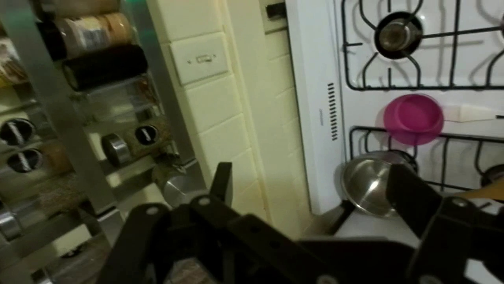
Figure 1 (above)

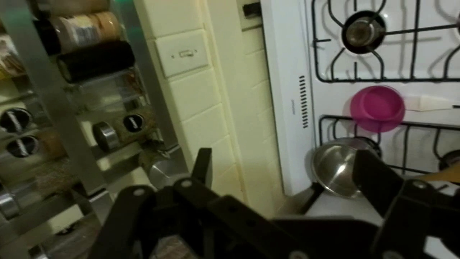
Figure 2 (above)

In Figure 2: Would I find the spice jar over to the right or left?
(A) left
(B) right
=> A
